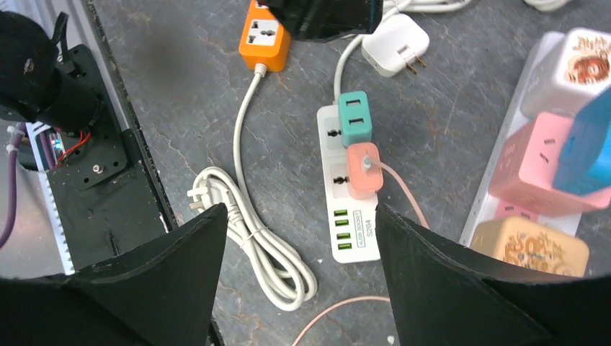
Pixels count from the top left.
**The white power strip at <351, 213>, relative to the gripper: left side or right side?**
right

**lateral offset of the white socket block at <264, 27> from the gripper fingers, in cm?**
left: 4.5 centimeters

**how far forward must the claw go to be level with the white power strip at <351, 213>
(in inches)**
3.0 inches

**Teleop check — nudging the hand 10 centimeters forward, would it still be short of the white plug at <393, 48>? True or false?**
true

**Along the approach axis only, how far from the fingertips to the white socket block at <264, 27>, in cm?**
27.6 centimeters

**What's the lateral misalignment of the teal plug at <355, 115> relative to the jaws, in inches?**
right: 1.8 inches

